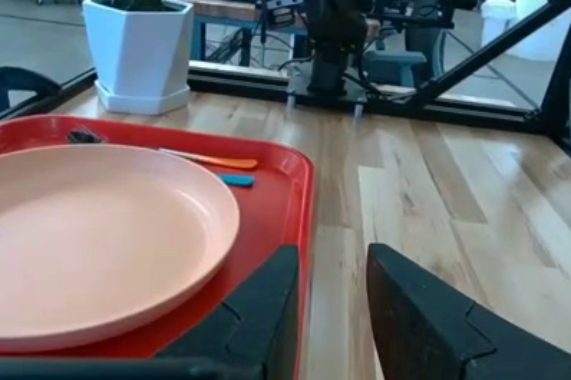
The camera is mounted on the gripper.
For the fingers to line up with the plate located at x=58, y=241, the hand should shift 19.9 cm to the left.
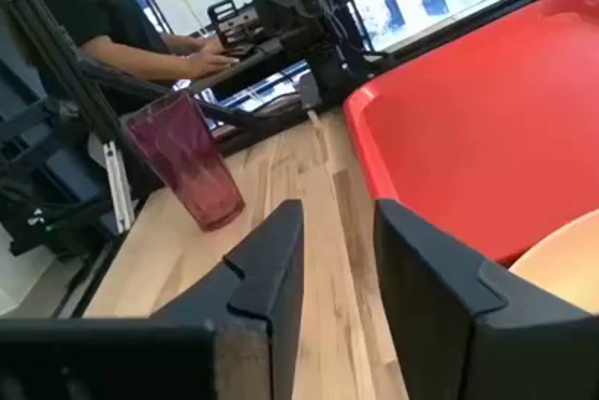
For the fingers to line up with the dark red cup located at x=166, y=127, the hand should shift 15.5 cm to the left.
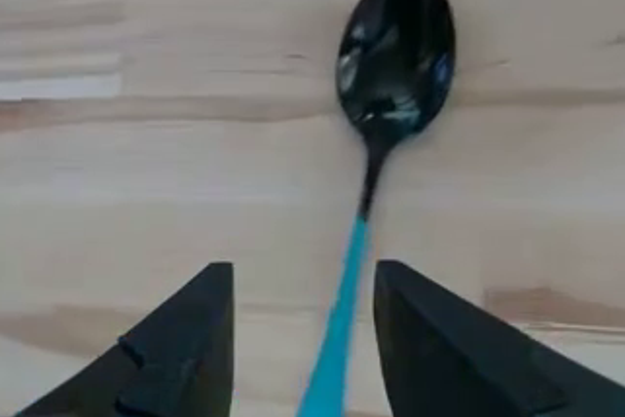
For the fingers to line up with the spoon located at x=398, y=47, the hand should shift 4.1 cm to the right.
